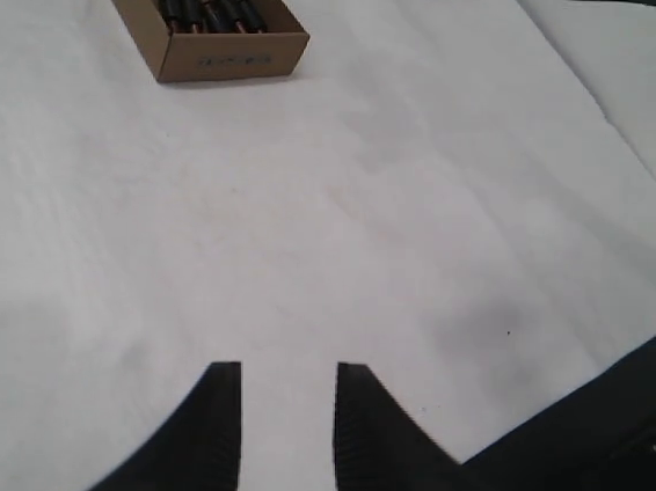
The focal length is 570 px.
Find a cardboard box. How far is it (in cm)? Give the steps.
Location: (221, 59)
Edges: (135, 41), (307, 41)
Span in pixels = 307 − 135 = 172 px
True span ≈ 15.4 cm
Depth = focal length × true span ÷ span in pixels = 570 × 15.4 ÷ 172 = 51.0 cm
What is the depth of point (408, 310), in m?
0.49
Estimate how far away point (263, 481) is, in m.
0.37
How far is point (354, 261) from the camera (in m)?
0.50
